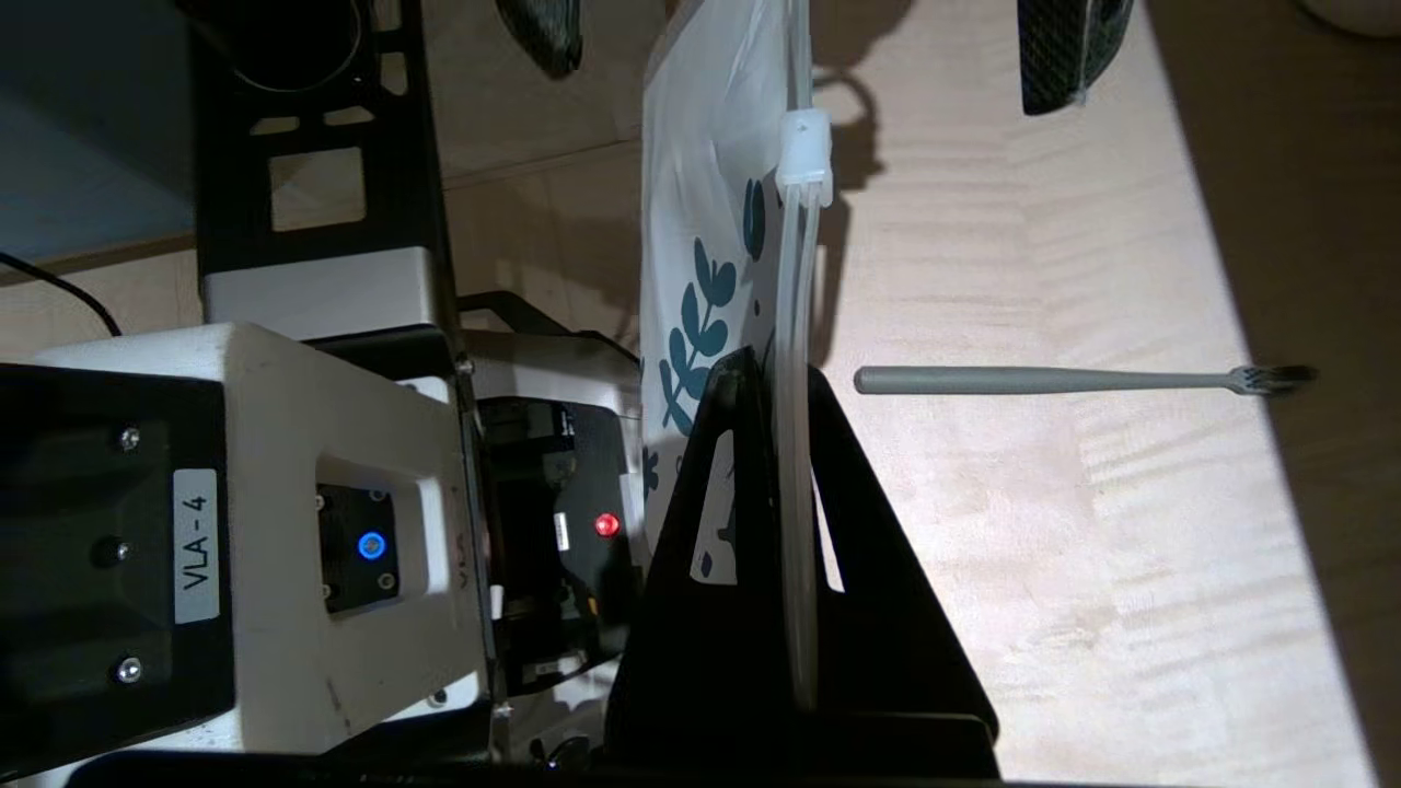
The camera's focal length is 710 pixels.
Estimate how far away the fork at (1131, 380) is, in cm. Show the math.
Real span: about 17.8 cm
Endpoints: (854, 380), (1310, 380)
Span in the image = 1310 - 854 = 456 px
Depth = focal length * real span / span in the image = 710 * 17.8 / 456 = 27.7 cm
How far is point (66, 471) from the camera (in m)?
0.182
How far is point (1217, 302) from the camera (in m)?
0.291
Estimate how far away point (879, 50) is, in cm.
32.4
